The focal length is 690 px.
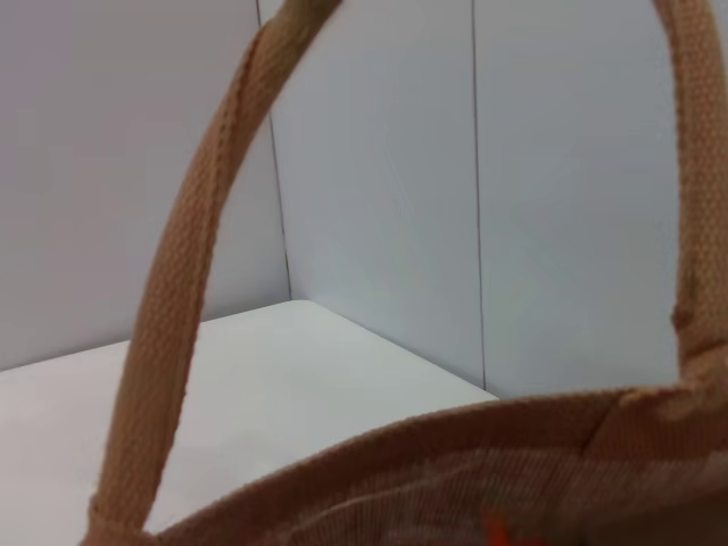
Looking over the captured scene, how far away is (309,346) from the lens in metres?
0.77

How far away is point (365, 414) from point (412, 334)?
5.65 inches

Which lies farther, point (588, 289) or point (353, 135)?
point (353, 135)

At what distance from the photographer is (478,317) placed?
0.61 meters

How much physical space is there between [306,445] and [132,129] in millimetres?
499

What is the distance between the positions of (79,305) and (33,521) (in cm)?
40.2

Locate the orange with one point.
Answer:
(497, 527)

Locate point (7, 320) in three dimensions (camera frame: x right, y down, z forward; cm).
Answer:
(-43.2, 5.4, 82.5)

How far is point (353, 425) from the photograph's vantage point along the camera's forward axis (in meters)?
0.58

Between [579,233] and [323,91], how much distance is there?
0.40 m

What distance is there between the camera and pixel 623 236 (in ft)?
1.45

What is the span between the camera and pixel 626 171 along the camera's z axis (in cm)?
43.0

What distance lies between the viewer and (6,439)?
2.109 ft

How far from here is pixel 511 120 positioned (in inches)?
20.30

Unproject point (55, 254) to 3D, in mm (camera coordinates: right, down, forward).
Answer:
(-381, -24, 837)

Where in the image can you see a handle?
(182, 330)

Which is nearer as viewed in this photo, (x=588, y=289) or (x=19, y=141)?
(x=588, y=289)

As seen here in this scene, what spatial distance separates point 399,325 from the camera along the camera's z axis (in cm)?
73.8

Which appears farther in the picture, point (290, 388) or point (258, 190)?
point (258, 190)
